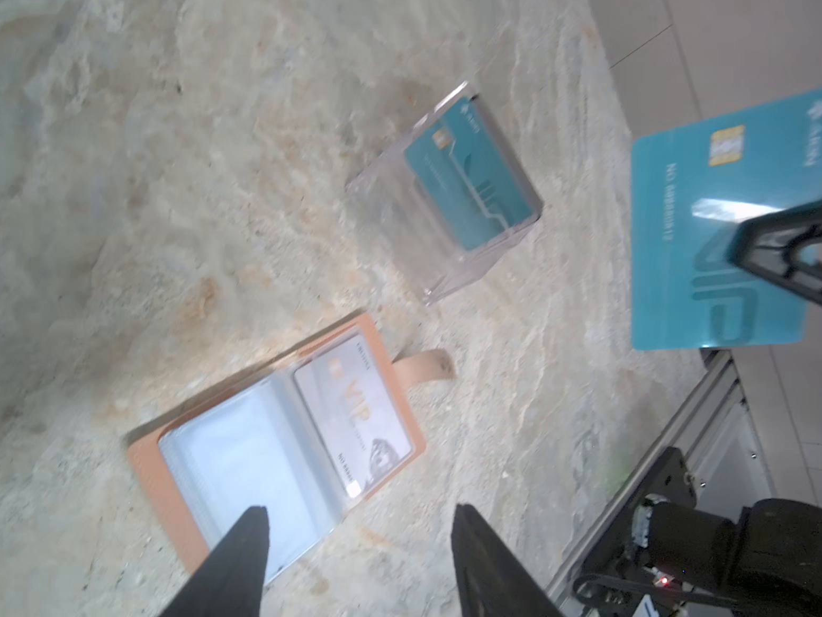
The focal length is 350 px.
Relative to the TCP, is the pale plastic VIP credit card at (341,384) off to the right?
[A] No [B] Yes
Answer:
[A]
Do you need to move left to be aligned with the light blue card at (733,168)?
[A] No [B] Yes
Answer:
[A]
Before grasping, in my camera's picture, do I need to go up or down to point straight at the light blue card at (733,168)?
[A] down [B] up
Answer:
[B]
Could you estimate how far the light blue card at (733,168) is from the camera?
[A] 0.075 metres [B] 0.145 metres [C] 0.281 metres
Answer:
[B]
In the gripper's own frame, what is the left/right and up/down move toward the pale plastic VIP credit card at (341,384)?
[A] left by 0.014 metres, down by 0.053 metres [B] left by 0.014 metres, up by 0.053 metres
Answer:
[A]
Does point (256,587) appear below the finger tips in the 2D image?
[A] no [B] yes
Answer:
[B]
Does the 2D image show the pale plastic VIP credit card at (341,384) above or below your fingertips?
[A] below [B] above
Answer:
[B]
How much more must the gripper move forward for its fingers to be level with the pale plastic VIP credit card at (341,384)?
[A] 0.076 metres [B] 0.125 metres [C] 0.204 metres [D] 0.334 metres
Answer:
[B]
